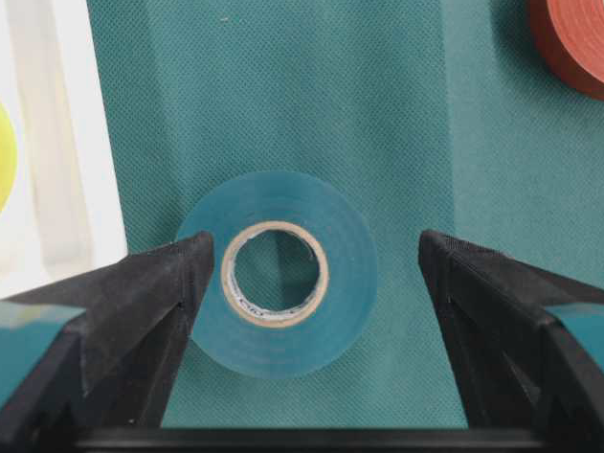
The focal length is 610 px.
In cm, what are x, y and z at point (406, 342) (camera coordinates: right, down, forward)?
(3.9, 4.3, 23.0)

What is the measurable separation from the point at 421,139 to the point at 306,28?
0.06 m

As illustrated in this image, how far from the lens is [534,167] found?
23.0cm

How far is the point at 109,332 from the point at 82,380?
0.033 feet

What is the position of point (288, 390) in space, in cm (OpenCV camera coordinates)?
(-0.5, 6.1, 22.8)

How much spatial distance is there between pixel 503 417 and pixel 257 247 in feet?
0.41

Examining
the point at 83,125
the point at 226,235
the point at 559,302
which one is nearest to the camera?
the point at 559,302

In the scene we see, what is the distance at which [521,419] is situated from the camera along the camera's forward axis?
12.0 cm

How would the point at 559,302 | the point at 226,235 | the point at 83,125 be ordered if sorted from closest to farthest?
the point at 559,302, the point at 83,125, the point at 226,235

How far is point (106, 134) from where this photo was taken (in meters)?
0.18

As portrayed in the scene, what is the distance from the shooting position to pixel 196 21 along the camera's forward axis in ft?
0.74

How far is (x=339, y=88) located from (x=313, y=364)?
0.332ft

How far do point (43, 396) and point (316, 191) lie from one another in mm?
133

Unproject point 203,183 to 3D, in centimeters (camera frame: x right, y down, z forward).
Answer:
(-3.7, -1.6, 22.7)

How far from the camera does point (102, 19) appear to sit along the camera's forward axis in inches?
8.86

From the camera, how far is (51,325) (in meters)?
0.10

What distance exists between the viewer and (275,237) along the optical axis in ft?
0.75

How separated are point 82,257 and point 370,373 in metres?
0.12

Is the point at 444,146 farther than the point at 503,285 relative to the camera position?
Yes

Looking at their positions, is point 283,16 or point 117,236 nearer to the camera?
point 117,236

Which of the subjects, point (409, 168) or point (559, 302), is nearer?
point (559, 302)

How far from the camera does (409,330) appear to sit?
9.04 inches

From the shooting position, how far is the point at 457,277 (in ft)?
0.43
